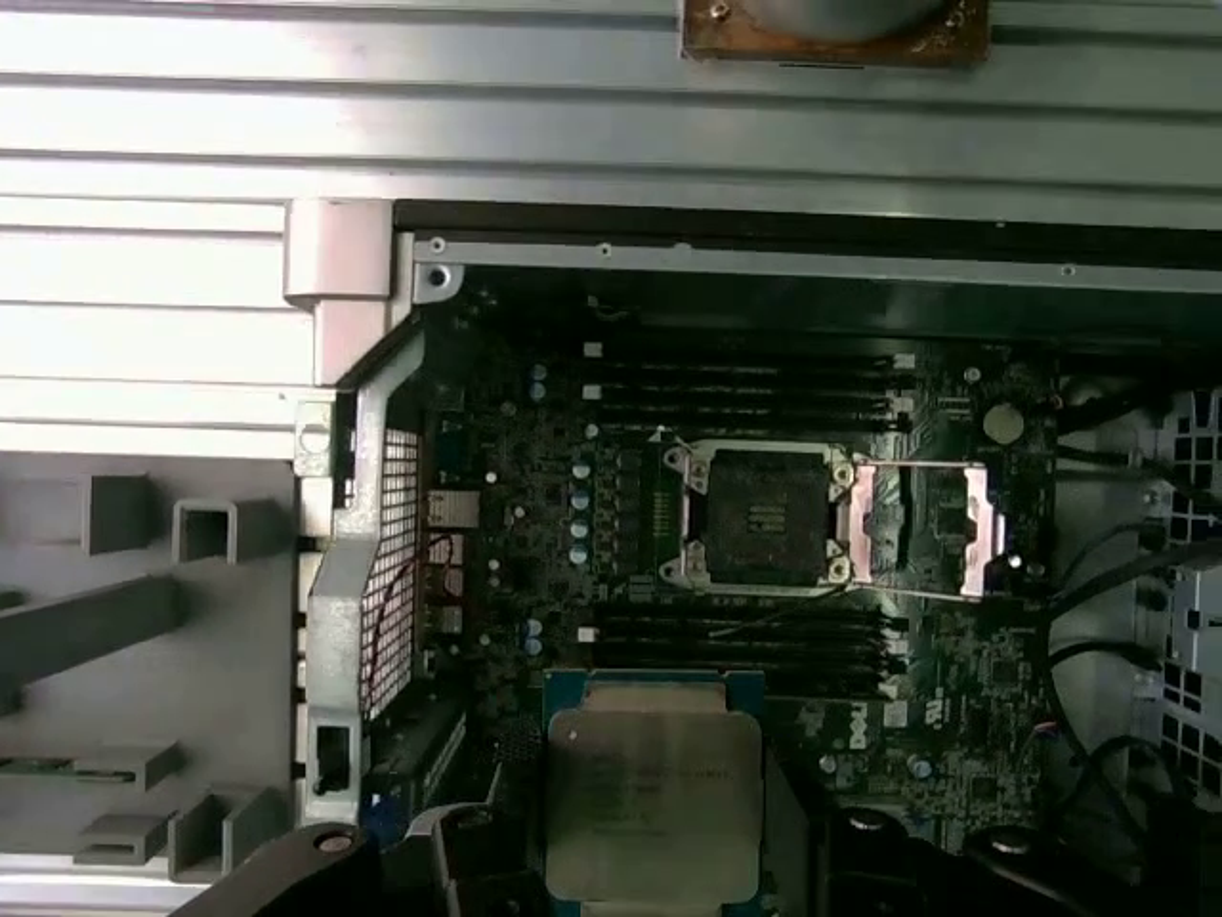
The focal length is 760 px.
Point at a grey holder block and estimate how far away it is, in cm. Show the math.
Pixel: (239, 533)
Opposite edges: (172, 530), (289, 534)
Apparent size = √((289 - 172)² + (534 - 530)²) = 117 px
True size ≈ 5.5 cm
Depth = focal length × true size / apparent size = 760 × 5.5 / 117 = 35.7 cm
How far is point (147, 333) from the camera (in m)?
0.397
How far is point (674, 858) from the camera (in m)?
0.149
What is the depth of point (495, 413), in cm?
37.4
